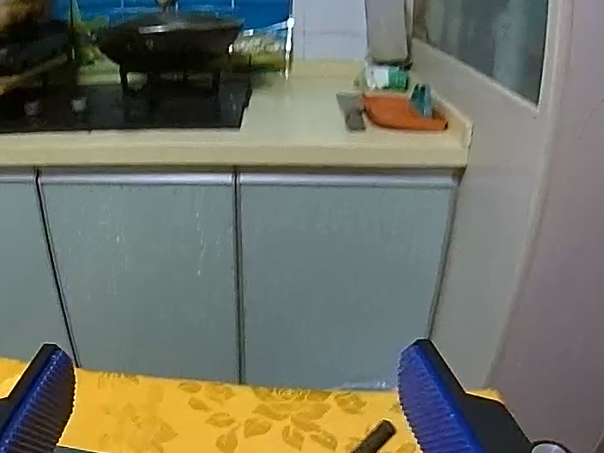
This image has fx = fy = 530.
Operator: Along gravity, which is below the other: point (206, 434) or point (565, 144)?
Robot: point (206, 434)
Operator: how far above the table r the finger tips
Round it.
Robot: 29 centimeters
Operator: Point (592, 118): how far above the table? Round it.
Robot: 23 centimeters
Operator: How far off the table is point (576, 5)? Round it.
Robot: 36 centimeters
